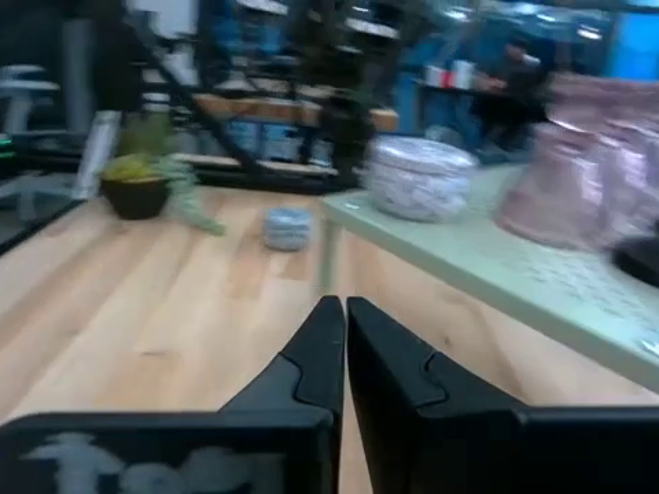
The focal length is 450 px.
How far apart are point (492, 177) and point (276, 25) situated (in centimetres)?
28.3

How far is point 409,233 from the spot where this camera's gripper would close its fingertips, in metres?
0.155

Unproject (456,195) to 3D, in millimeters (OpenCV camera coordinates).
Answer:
(76, -31, 273)

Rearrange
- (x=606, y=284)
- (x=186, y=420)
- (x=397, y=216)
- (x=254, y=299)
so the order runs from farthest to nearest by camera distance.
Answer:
(x=254, y=299)
(x=397, y=216)
(x=606, y=284)
(x=186, y=420)

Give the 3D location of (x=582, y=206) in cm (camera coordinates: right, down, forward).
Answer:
(14.0, -2.2, 25.3)

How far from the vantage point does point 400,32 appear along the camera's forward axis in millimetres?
494

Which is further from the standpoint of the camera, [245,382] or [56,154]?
[56,154]

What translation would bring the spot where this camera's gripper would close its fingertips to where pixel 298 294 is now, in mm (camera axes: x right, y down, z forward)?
(-38, 29, 339)

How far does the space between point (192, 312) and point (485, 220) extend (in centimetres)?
26.0

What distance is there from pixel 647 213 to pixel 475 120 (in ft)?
11.102

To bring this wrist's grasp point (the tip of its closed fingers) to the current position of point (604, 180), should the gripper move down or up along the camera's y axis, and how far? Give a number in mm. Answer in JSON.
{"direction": "up", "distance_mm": 56}

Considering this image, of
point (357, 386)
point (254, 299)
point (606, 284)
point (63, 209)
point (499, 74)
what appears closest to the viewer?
point (357, 386)

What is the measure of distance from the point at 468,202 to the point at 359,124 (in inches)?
14.89

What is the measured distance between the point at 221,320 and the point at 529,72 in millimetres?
3552

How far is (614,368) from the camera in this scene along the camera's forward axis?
0.172m

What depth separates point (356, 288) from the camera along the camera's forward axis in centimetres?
46.9

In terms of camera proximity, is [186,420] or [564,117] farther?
[564,117]

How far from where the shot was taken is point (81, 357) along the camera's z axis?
334mm

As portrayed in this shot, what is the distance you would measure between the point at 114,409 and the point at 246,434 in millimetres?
307

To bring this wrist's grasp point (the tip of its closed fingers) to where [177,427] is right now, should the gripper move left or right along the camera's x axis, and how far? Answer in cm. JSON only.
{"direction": "left", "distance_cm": 1.8}

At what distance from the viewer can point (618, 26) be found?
143.45 inches

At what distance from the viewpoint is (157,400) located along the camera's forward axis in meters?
0.304

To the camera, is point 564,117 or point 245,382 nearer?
point 564,117

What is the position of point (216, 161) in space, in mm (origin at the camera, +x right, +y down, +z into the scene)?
(-198, -150, 778)

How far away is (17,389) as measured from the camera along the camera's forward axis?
0.298m

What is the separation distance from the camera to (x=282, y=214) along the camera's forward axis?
530 millimetres

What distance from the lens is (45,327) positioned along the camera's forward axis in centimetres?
35.9
